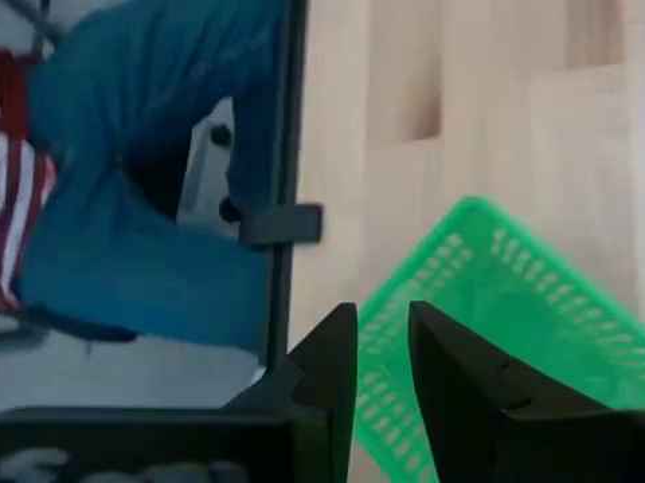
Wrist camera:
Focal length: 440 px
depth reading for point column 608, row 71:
22.1 cm
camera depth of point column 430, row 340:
8.5 cm
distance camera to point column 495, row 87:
24.4 cm
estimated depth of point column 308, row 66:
29.8 cm
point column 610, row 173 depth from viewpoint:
21.3 cm
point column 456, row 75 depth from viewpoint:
25.5 cm
